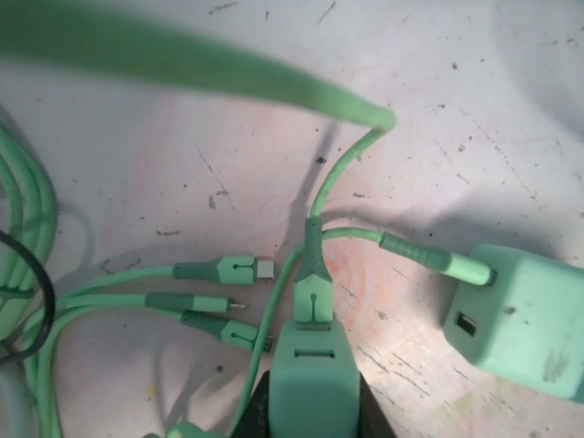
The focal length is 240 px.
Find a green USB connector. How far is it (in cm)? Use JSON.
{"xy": [240, 269], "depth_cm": 9.7}
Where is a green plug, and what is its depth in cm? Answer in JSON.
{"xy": [313, 294], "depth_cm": 9.1}
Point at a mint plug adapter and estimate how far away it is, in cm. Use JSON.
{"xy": [546, 329], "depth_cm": 7.7}
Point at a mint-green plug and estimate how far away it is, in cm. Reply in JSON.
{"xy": [459, 266], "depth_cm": 8.2}
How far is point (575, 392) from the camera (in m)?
0.08
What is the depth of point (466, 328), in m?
0.09
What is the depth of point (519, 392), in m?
0.11
